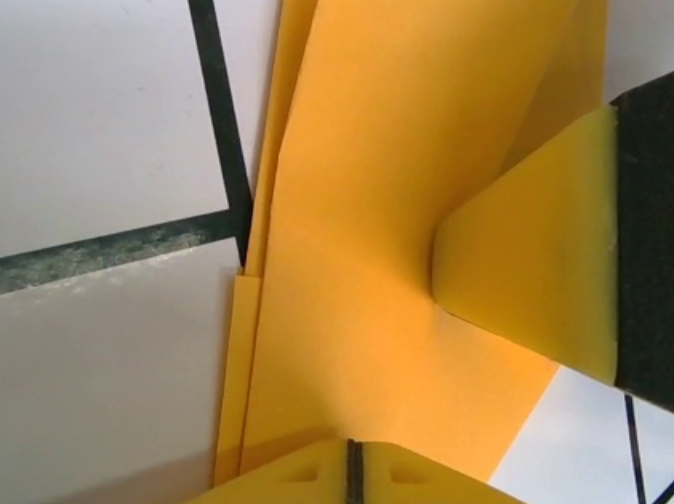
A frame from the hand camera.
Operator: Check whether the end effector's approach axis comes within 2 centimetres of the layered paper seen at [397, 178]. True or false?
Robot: False.
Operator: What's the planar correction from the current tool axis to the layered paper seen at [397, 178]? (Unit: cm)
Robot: 0.7 right / 3.5 up
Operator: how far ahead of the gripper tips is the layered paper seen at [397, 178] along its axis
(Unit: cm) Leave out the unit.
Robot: 3.1
